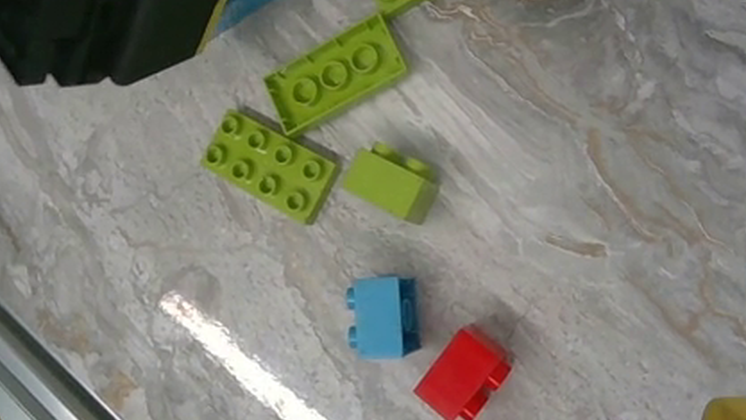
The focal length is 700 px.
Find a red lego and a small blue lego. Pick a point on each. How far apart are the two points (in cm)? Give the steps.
Red lego: pixel (466, 376), depth ≈ 26.7 cm
Small blue lego: pixel (385, 319), depth ≈ 28.0 cm
Difference across the image ≈ 3.6 cm
Depth difference = 28.0 - 26.7 = 1.3 cm
Straight-line distance = sqrt(difference across the image^2 + depth difference^2) = sqrt(3.6^2 + 1.3^2) = 3.8 cm
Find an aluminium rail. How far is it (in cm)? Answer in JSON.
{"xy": [40, 408], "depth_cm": 36.3}
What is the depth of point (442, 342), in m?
0.302
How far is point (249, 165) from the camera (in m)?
0.330
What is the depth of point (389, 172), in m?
0.287
